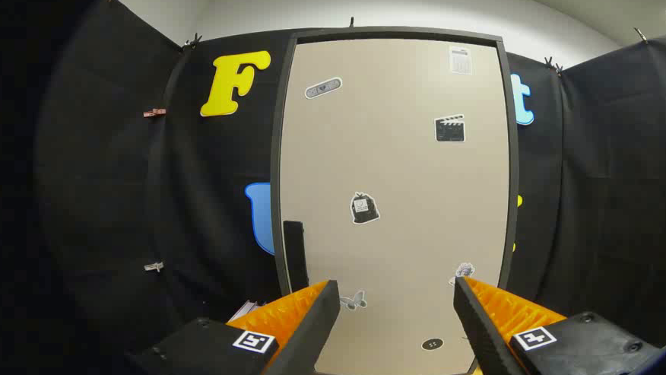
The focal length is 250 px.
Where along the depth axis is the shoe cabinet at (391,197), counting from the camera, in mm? 347 millimeters
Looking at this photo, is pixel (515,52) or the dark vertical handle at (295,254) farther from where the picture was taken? pixel (515,52)
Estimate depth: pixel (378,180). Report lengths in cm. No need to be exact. 35 centimeters
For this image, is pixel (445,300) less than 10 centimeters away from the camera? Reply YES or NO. NO
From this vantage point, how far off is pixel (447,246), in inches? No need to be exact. 13 inches
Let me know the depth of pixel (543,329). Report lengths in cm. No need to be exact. 5 centimeters
